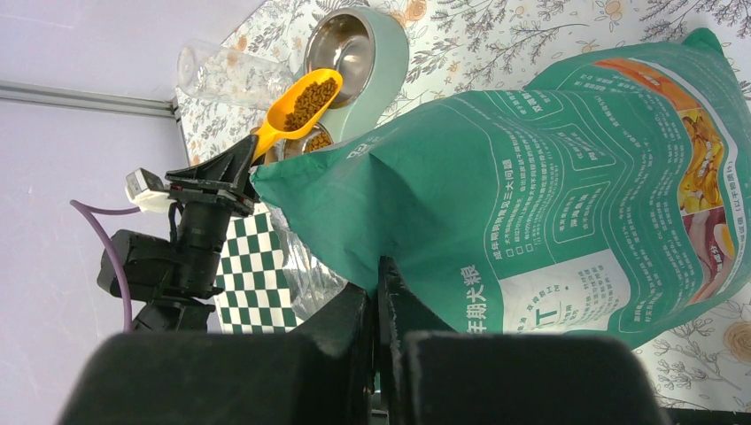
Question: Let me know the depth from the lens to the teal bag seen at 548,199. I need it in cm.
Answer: 16.4

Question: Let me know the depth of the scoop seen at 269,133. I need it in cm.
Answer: 50.3

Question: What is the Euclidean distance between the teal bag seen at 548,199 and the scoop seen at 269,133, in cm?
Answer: 41.5

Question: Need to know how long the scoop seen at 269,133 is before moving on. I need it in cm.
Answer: 16.1

